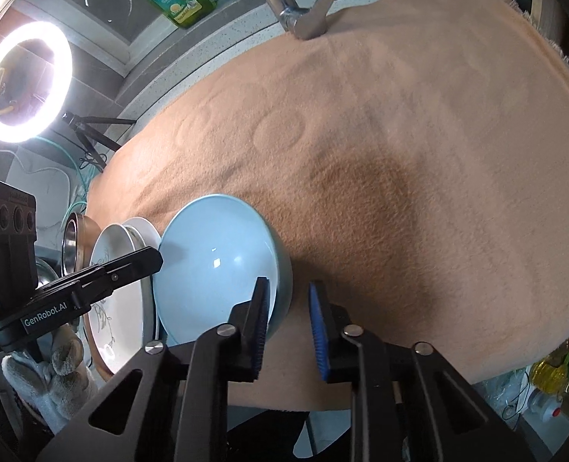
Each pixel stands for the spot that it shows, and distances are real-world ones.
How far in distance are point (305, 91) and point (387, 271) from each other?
0.617ft

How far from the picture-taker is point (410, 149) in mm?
162

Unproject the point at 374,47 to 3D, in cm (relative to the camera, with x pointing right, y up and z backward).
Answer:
(9.9, 20.1, -18.7)

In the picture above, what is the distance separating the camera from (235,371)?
65 mm

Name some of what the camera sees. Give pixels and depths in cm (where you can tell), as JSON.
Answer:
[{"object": "tan cloth", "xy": [399, 156], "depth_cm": 16.5}, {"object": "pale blue bowl", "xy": [216, 266], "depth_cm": 17.5}, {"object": "steel bowl", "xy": [73, 247]}]

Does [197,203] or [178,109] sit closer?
[197,203]

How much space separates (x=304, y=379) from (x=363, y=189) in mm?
160

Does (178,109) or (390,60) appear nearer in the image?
(390,60)

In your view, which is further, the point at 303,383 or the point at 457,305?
the point at 303,383

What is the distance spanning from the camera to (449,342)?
129 mm

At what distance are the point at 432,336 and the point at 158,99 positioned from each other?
64.2cm

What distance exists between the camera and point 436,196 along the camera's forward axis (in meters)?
0.150

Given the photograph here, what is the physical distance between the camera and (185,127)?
28.8 cm

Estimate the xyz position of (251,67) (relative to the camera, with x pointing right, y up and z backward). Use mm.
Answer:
(-44, 217, -258)

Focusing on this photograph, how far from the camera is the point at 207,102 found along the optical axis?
280mm

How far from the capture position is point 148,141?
0.333m

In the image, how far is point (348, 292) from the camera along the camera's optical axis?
6.50 inches

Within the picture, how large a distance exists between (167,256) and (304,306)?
4.52 inches
